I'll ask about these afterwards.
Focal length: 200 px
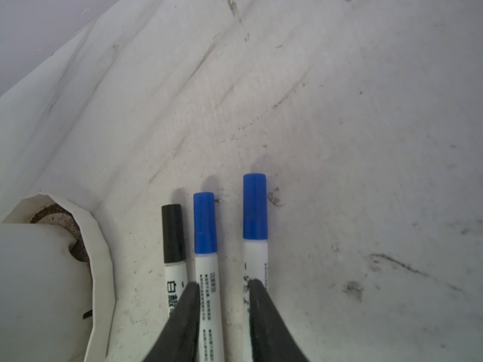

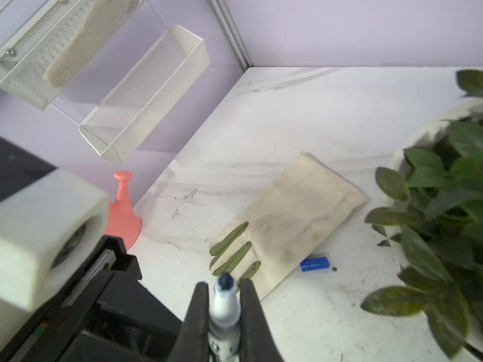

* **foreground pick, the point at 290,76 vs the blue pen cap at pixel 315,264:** the blue pen cap at pixel 315,264
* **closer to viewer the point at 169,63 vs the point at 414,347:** the point at 414,347
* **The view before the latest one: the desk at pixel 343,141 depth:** 114 mm
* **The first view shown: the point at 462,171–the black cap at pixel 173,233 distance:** 147 mm
